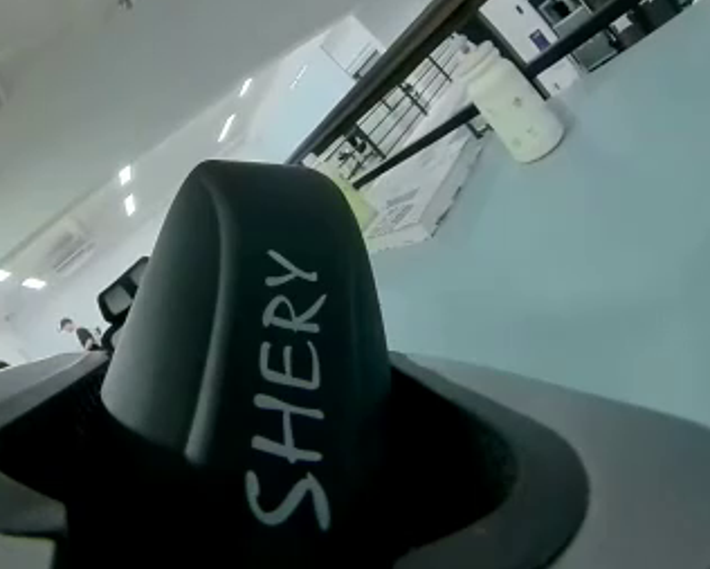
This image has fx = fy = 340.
Input: Need the closer of point [99, 84] and point [477, 295] to the camera.
A. point [477, 295]
B. point [99, 84]
Output: A
Input: Which object has the greater depth, point [484, 30] or point [502, 223]?
A. point [502, 223]
B. point [484, 30]
Output: B
Input: What's the distance to point [19, 167] from the camera position?
A. 6.5 ft
B. 3.1 ft
C. 28.7 ft
D. 13.7 ft
Output: A
Input: Determine whether point [380, 39] or point [88, 37] is closer to the camera.
A. point [380, 39]
B. point [88, 37]
Output: B
Input: Give an estimate of the distance between point [380, 39] and point [88, 37].
A. 15.4 ft
B. 31.1 ft
C. 126.9 ft
D. 62.8 ft
Output: A
